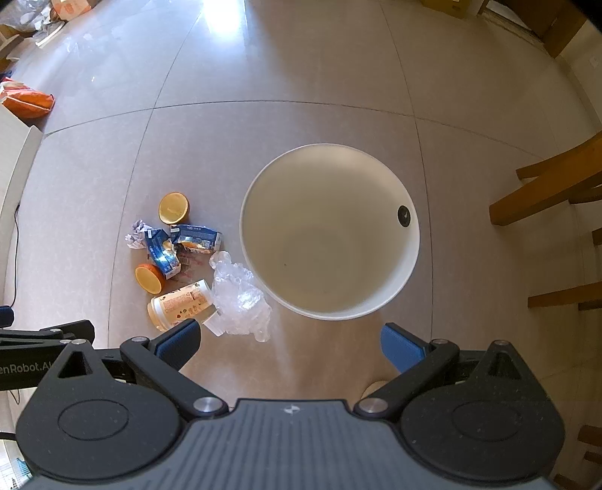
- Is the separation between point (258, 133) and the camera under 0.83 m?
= Yes.
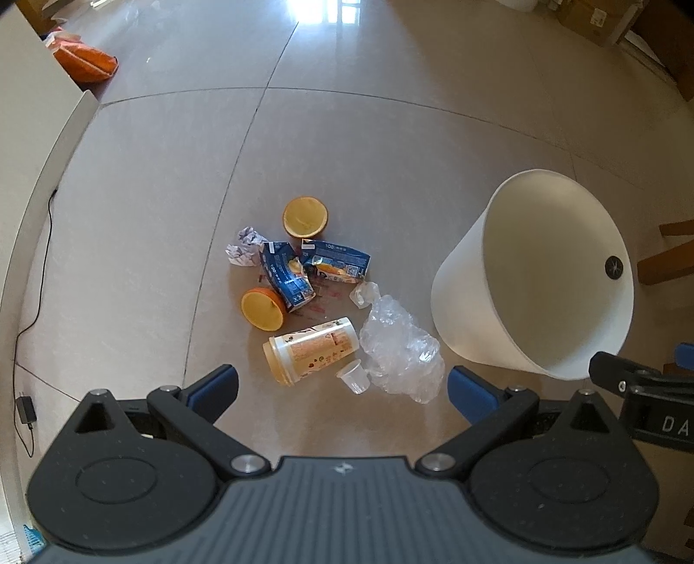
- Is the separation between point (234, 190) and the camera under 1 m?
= Yes.
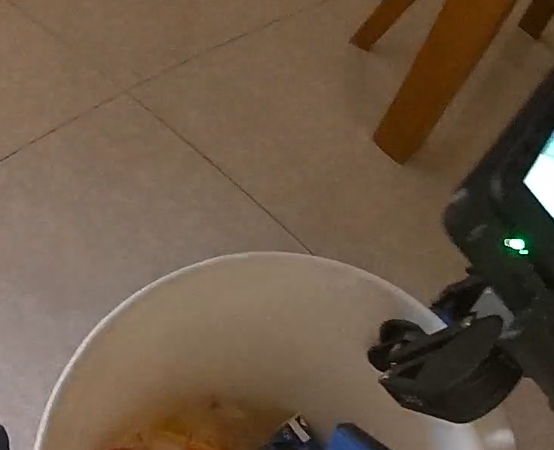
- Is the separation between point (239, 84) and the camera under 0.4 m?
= No.
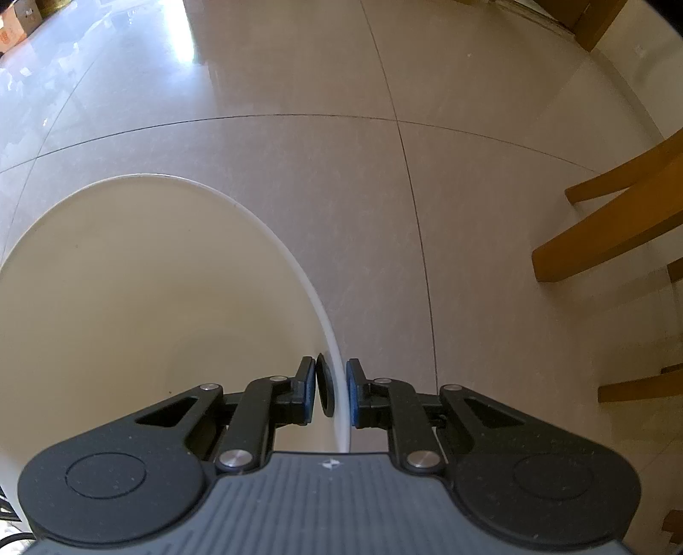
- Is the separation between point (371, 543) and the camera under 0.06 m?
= Yes.
